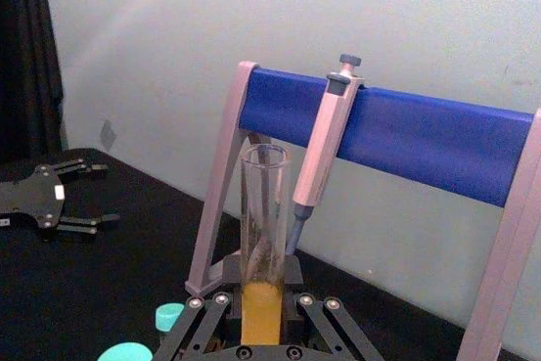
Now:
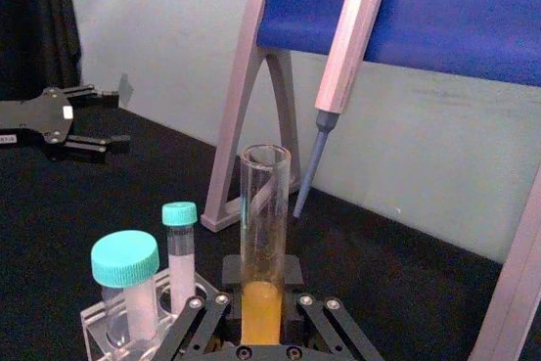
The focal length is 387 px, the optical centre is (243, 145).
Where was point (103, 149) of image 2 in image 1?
[93, 230]
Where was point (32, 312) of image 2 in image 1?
out of view
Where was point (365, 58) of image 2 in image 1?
[337, 155]
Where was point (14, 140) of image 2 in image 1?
[7, 223]
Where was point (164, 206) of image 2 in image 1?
[157, 311]
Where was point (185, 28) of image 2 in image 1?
[169, 86]
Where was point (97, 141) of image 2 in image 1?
[88, 222]
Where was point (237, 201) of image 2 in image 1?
[220, 263]
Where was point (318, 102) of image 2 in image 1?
[296, 195]
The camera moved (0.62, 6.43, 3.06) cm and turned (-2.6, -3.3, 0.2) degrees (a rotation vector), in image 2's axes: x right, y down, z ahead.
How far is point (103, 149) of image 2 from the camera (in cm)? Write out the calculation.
Match in image 1: (93, 230)
Lens distortion: small
Without the rotation = (93, 230) rotated by (2.6, 3.3, -0.2) degrees = (120, 211)
Disparity in y = 211 − 149 = 62 px
Pixels from centre = 211 − 145 = 66 px
Depth = (focal length × move down − pixels from centre × move ahead) / disparity = (387 × 6.43 − 66 × 3.06) / 62 = (2488.41 − 201.96) / 62 = 2286.45 / 62 = 36.9 cm
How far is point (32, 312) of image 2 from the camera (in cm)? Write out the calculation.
Match in image 1: out of view, so can't triangulate
Estimated depth ≈ 31.3 cm
